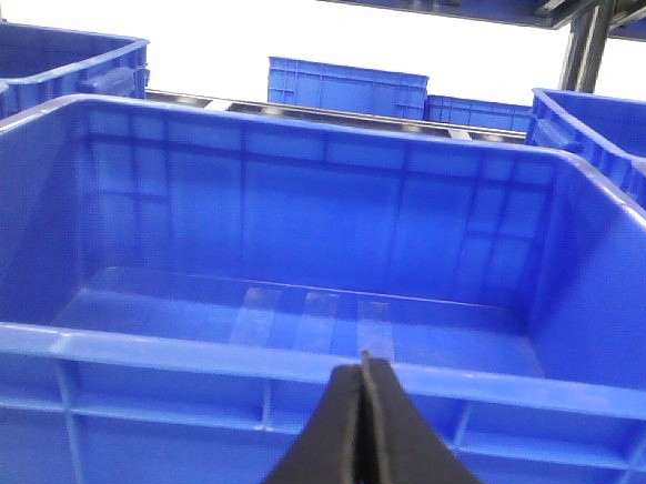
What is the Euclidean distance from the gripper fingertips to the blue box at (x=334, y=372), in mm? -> 15
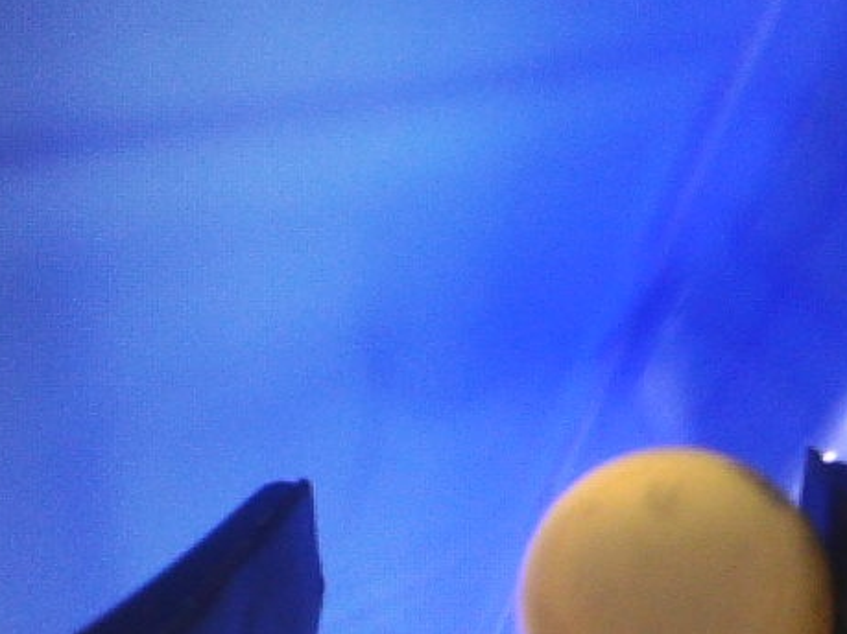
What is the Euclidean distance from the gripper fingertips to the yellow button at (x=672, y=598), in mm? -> 19
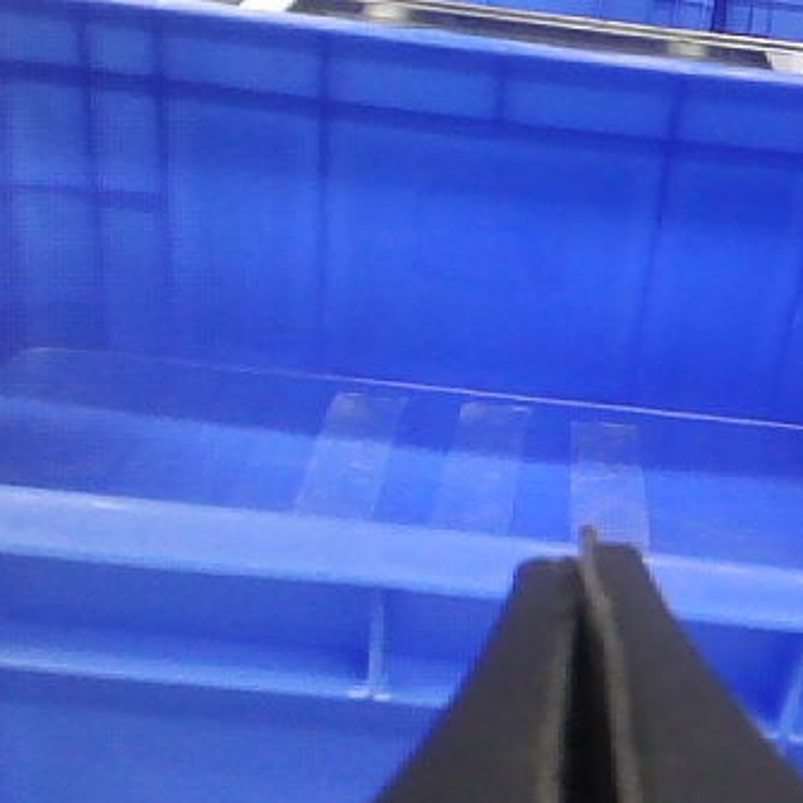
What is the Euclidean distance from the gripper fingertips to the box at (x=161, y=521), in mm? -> 97
